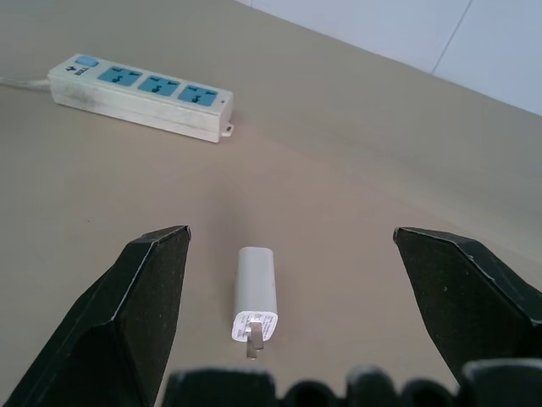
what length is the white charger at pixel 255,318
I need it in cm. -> 6.8 cm
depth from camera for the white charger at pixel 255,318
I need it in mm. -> 193 mm
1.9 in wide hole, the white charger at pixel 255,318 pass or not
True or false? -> true
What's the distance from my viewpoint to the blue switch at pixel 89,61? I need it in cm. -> 33.6 cm
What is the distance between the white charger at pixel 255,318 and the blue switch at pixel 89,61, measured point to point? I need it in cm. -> 30.8 cm
